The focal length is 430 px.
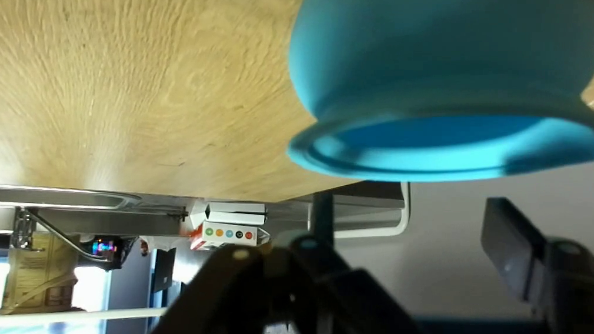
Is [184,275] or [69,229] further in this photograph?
[184,275]

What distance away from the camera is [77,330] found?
13.088ft

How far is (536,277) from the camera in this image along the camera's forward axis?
0.124 metres

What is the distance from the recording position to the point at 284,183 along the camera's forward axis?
644 millimetres

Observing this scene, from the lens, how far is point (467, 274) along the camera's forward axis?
88.2cm

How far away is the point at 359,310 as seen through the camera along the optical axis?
8.7cm

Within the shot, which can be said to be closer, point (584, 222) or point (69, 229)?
point (584, 222)

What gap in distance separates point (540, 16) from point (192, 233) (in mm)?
1275

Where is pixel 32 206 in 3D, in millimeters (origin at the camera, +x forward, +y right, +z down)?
(1049, -617, 92)

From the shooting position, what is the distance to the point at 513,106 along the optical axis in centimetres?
9.1

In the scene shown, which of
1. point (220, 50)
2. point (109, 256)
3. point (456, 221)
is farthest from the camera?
point (109, 256)

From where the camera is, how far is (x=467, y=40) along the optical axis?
0.099 m

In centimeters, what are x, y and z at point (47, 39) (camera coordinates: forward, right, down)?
(22.6, -12.4, -6.4)

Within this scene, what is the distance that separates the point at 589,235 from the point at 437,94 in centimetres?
74.4

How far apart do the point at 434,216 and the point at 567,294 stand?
3.028ft

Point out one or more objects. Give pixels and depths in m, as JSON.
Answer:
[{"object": "vase", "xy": [452, 49], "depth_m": 0.099}]

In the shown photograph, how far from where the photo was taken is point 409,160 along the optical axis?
17.5 cm
